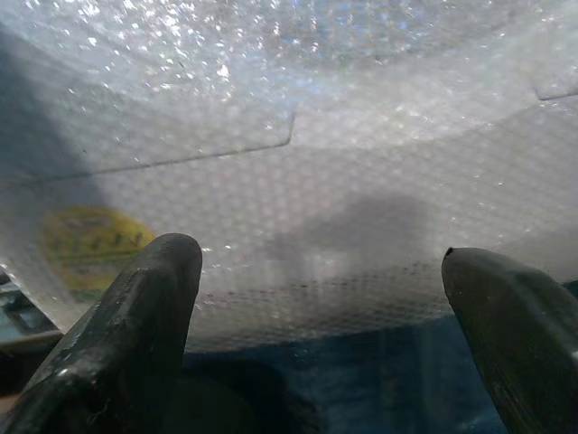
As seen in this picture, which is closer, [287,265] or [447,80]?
[447,80]

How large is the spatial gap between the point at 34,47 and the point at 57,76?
14 millimetres

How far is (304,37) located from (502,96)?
0.11 metres

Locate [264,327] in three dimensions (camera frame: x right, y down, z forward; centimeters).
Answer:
(-2.2, 8.6, 28.6)

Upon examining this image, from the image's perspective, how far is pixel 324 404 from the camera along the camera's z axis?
13.79 inches

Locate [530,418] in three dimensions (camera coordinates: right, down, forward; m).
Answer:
(0.043, 0.036, 0.067)

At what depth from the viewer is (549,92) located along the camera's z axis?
202 mm

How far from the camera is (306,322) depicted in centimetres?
28.6

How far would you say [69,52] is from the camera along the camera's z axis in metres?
0.17

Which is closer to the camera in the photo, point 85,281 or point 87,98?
point 87,98

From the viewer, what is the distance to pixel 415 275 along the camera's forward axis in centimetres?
26.3

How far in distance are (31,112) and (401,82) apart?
0.19m

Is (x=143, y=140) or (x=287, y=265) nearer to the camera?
(x=143, y=140)

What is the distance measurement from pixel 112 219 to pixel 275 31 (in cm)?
14.3

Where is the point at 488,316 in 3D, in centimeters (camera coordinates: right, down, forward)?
(4.2, 2.1, 7.9)

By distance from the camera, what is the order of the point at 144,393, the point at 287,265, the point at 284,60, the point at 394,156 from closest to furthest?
the point at 144,393, the point at 284,60, the point at 394,156, the point at 287,265

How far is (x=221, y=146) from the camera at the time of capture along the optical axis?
0.651 ft

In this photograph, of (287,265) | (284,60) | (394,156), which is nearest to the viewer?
(284,60)

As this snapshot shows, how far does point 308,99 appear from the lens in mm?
189

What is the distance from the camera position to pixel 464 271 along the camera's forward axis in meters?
0.09

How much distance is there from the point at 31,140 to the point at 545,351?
0.23 meters

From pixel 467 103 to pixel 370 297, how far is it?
0.15 metres

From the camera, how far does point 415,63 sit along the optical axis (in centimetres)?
18.5
